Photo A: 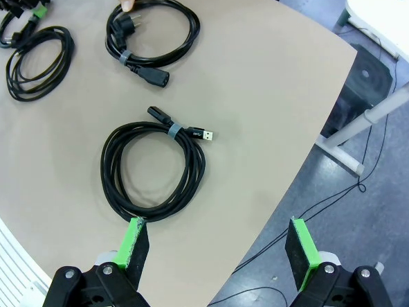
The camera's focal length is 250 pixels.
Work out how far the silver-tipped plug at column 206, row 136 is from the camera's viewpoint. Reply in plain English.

Somewhere near 32.2 centimeters.

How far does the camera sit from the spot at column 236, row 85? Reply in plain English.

I'd say 34.8 centimeters.

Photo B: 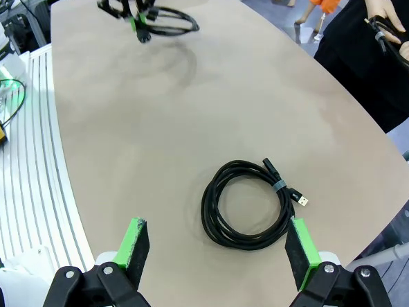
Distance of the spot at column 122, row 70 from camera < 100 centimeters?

Yes

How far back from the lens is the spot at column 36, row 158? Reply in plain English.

Somewhere near 56.0 centimeters.

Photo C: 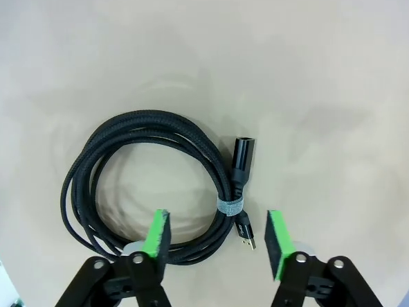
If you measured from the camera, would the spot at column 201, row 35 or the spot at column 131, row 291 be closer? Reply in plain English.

The spot at column 131, row 291 is closer.

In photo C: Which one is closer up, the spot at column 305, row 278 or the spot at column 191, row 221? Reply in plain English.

It looks like the spot at column 305, row 278 is nearer.

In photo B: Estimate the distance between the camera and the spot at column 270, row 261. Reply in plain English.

That's 31.9 centimeters.

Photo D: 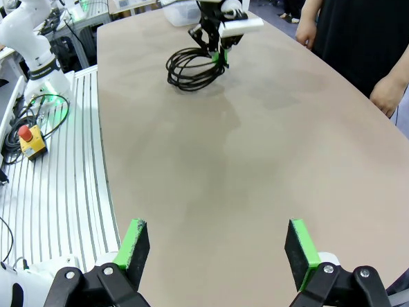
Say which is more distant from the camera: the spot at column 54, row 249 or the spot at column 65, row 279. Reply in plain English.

The spot at column 54, row 249 is the farther one.

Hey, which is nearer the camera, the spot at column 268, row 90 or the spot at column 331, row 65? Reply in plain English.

Going with the spot at column 268, row 90.

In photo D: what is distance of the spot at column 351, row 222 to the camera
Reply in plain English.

Close to 32.5 centimeters.

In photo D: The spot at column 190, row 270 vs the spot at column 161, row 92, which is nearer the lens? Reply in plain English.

Pretty sure it's the spot at column 190, row 270.

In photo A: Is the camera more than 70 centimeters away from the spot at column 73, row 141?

No

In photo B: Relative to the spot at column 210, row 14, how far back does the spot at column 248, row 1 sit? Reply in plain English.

Approximately 193.2 centimeters.

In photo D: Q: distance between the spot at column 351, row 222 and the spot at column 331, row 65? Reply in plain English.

Looks like 56.1 centimeters.

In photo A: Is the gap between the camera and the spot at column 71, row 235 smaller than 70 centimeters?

Yes

